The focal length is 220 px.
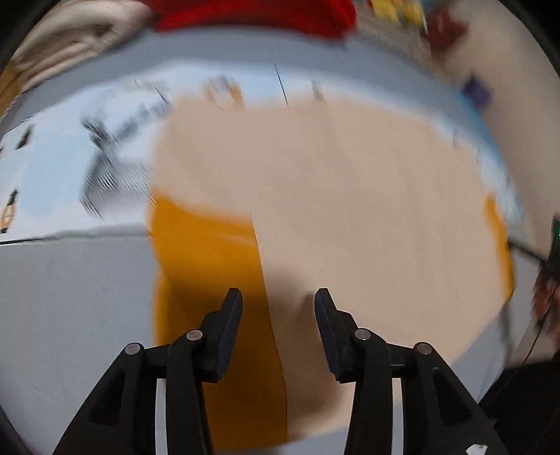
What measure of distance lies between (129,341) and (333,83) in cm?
50.0

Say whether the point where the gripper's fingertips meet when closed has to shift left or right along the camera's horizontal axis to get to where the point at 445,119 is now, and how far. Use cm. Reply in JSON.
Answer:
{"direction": "right", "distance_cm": 53.4}

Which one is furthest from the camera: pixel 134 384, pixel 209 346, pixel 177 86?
pixel 177 86

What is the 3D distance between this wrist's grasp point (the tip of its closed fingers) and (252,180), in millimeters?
104

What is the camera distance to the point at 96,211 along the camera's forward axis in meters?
0.17

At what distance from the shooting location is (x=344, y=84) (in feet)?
1.13

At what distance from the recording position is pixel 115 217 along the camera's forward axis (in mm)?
174

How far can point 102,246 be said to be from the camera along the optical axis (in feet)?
0.53

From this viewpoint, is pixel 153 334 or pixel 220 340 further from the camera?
pixel 153 334

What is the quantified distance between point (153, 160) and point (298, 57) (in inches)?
15.29

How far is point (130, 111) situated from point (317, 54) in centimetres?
44.0

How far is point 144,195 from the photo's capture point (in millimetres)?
189

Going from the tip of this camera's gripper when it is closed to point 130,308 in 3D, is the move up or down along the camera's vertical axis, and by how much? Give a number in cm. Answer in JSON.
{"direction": "down", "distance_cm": 3.0}

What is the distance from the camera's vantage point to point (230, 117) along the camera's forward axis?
20.2 cm

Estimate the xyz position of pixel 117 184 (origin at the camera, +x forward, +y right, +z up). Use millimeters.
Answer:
(185, -180, 58)

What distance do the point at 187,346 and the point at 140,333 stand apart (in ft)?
0.43

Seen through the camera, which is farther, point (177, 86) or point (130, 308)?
point (177, 86)

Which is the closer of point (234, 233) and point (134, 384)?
point (134, 384)

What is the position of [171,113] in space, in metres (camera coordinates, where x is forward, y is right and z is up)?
(0.229, -0.145, 0.166)

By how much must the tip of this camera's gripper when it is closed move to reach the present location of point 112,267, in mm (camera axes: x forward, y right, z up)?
(29, -160, 5)

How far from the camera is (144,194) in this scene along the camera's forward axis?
18.9 cm

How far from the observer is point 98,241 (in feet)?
0.53

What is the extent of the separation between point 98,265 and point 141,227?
0.06 meters

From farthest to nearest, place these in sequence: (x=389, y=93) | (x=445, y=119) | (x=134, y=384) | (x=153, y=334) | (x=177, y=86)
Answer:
(x=445, y=119) > (x=389, y=93) > (x=177, y=86) > (x=153, y=334) > (x=134, y=384)

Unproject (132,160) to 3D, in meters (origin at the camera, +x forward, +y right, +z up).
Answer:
(0.197, -0.172, 0.089)

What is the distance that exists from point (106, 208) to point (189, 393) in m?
0.22

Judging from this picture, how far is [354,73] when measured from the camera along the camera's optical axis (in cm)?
38.0
